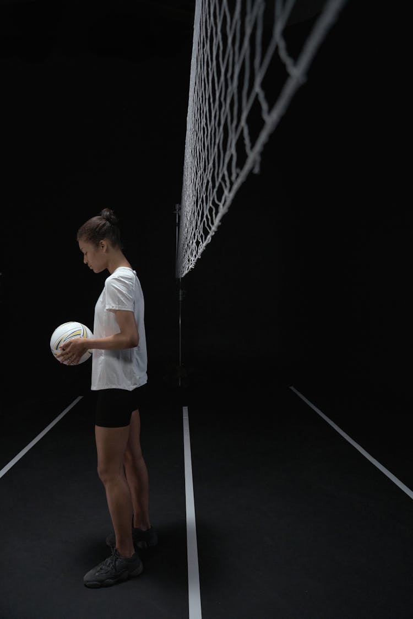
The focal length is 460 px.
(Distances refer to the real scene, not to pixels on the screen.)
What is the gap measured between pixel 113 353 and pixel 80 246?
0.47 meters

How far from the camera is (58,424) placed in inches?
154

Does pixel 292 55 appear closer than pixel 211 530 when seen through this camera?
No

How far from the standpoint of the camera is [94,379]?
5.66 feet

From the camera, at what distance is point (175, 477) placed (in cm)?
284

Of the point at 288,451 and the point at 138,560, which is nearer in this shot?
the point at 138,560

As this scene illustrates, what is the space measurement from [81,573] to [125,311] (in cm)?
109

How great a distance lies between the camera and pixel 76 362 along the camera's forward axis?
5.73ft

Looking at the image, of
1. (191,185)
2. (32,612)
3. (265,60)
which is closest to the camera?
(265,60)

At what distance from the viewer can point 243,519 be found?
7.66ft

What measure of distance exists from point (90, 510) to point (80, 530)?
194mm

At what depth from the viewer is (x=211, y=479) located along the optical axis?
9.25 feet

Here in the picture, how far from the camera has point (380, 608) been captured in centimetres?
165

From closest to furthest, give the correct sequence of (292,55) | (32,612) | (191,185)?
(32,612), (191,185), (292,55)

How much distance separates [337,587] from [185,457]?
1544 mm

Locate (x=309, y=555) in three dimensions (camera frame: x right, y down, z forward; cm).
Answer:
(44, 105, 199)

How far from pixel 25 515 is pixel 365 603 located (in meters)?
1.62

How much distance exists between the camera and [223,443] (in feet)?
11.5

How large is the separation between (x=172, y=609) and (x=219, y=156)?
4.63m

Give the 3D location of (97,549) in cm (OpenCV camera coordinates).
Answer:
(-48, 105, 204)

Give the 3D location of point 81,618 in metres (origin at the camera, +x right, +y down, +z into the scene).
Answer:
(-0.43, 1.06, 1.59)

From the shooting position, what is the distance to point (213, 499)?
2.56 metres

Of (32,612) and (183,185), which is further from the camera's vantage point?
(183,185)
